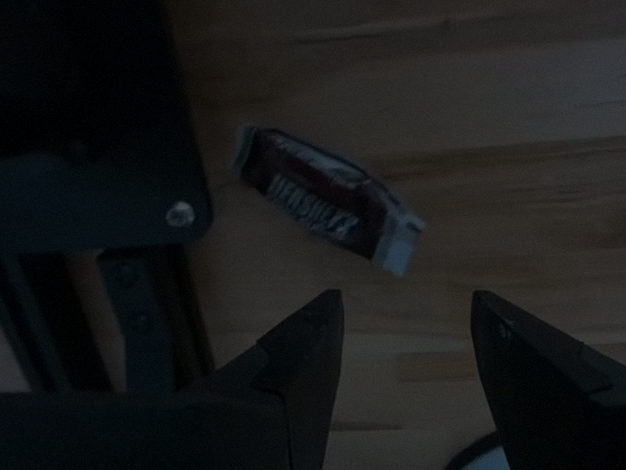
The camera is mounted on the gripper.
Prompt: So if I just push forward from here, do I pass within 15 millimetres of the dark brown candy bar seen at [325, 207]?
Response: no

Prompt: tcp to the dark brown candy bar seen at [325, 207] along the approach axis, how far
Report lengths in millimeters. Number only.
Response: 49

